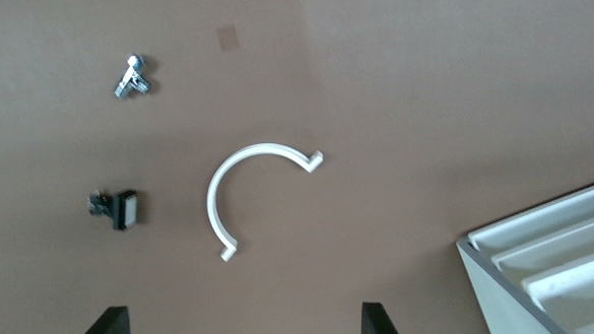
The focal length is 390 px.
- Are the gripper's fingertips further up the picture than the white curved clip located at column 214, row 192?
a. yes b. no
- b
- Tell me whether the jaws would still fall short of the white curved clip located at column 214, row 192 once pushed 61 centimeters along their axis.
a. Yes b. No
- b
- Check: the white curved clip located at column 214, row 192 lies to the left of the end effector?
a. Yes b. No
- a
